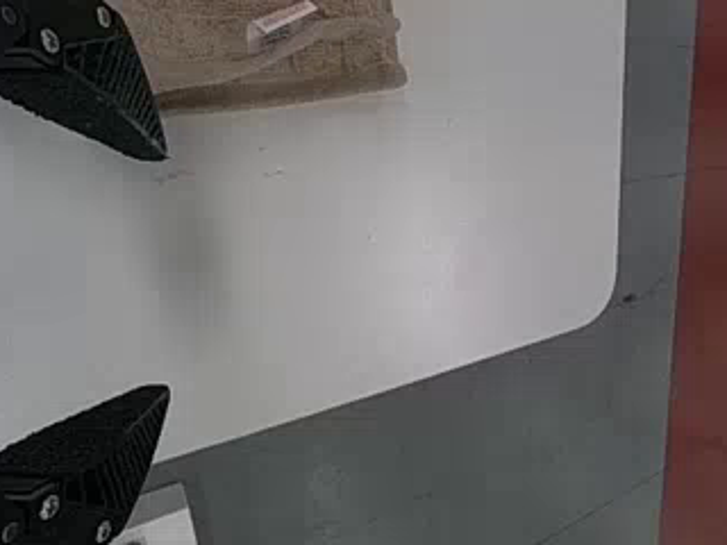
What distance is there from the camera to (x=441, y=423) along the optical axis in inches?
55.63

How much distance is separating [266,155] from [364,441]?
45.89 inches

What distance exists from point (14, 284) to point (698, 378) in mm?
2469

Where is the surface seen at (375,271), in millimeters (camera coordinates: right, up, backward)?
(7, 1, -283)

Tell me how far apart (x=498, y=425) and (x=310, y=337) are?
1.402 metres

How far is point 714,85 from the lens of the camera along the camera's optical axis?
1.773 metres

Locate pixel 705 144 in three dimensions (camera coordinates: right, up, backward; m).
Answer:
(1.254, 0.472, -1.808)

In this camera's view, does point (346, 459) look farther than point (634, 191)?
No

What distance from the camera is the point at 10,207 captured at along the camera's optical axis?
0.643 feet

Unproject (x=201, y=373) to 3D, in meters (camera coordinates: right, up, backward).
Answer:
(-0.081, -0.050, -0.245)

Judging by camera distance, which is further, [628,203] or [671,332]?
[671,332]

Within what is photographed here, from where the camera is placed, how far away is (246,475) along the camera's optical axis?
3.762 feet

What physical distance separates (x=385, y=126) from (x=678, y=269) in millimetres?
1975

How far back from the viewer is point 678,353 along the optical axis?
6.426 ft

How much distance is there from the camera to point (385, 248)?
0.930 ft

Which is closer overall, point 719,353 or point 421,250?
point 421,250

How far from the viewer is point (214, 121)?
0.228 meters

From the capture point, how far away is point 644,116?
1.609m

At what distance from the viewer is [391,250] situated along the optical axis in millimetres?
286

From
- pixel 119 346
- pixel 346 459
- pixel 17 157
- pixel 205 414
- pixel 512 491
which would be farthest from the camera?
pixel 512 491

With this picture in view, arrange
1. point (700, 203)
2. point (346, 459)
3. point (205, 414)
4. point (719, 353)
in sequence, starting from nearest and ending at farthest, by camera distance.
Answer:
point (205, 414) < point (346, 459) < point (700, 203) < point (719, 353)

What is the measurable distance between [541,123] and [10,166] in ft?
0.966

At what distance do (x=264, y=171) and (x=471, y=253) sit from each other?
143 mm
